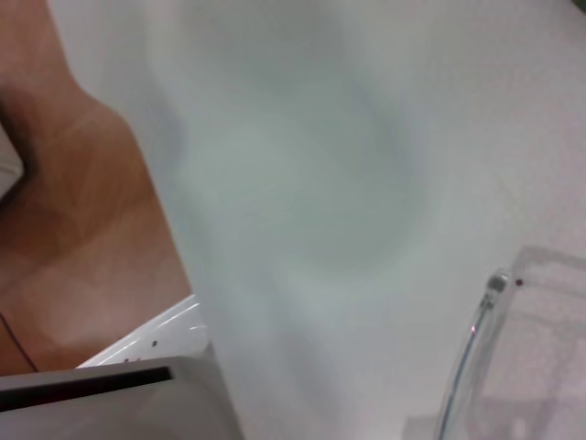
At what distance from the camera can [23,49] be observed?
128.4 centimetres

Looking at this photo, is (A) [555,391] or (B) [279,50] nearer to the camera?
(A) [555,391]

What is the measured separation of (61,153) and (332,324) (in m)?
1.121

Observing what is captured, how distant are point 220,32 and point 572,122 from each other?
0.177 metres

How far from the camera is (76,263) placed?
118.3cm

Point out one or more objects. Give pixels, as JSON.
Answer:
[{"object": "glasses", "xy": [499, 349]}]

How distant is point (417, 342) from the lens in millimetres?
239

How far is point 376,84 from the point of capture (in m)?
0.261

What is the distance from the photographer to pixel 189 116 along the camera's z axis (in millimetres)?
294

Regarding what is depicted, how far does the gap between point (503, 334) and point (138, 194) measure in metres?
1.011

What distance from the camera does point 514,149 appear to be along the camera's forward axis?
9.33 inches

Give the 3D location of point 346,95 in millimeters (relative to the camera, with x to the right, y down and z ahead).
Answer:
(23, -61, 266)

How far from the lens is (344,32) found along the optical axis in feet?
0.888

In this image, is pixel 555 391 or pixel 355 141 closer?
pixel 555 391

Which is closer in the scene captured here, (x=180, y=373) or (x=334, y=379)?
(x=334, y=379)

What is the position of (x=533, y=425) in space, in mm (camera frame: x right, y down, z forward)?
(92, 80, 221)

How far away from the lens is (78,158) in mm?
1203

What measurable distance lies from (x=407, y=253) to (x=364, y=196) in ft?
0.108
